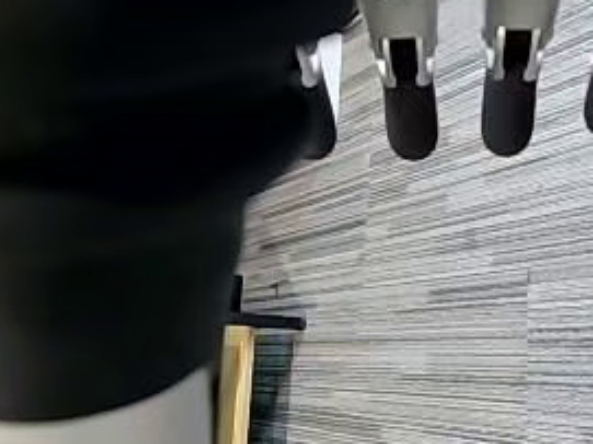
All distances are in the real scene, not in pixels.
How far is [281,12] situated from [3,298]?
2.9cm

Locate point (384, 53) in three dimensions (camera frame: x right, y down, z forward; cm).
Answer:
(2.0, -3.7, 15.2)

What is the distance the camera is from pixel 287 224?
1.312 m

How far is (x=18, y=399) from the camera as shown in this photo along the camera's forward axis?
0.179 feet

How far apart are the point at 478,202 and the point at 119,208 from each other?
2.904 ft

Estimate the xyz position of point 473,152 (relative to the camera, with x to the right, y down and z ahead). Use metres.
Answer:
(0.244, -0.097, 0.921)

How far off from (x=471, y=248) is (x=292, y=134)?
0.868 m

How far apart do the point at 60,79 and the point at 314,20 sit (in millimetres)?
21

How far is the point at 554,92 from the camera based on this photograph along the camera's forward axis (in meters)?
0.822

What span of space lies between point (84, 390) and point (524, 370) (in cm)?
80.4

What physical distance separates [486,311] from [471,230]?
0.115m

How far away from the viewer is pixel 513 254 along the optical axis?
832 millimetres

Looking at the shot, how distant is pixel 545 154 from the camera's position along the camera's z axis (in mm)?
816

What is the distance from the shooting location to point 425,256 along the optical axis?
96.3 centimetres

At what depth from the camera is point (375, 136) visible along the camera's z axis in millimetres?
1116

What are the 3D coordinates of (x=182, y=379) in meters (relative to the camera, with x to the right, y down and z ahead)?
(-0.010, 0.014, 0.060)

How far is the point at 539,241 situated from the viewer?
80.2 cm

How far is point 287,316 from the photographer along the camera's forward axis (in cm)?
125.8
